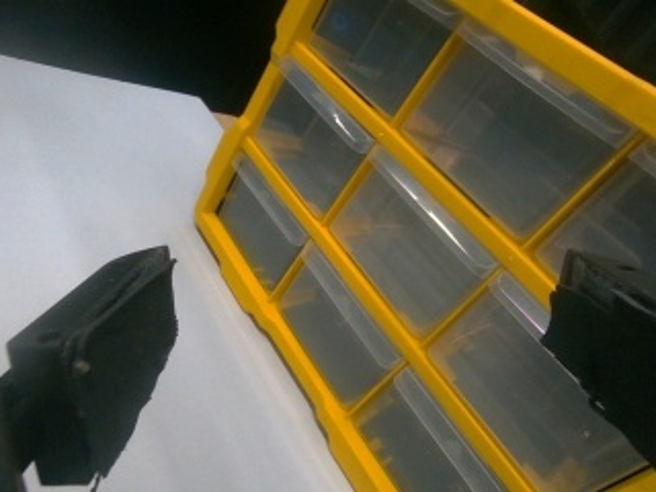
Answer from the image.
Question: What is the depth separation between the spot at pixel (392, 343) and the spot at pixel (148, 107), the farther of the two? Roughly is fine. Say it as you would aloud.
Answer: twenty-eight centimetres

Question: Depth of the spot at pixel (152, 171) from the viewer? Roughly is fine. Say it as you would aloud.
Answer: fifty centimetres

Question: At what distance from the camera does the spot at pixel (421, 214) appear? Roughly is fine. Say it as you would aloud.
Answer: twenty-nine centimetres

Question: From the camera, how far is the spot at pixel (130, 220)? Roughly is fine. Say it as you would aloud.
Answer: forty-three centimetres

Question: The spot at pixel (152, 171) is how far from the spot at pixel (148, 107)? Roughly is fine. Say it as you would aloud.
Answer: fifteen centimetres

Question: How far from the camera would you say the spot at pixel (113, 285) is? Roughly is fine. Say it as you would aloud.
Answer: eight centimetres

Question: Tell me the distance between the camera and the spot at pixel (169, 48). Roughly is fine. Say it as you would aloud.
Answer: sixty-eight centimetres

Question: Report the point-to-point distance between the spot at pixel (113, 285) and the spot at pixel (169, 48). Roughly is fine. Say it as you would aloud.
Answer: seventy-one centimetres

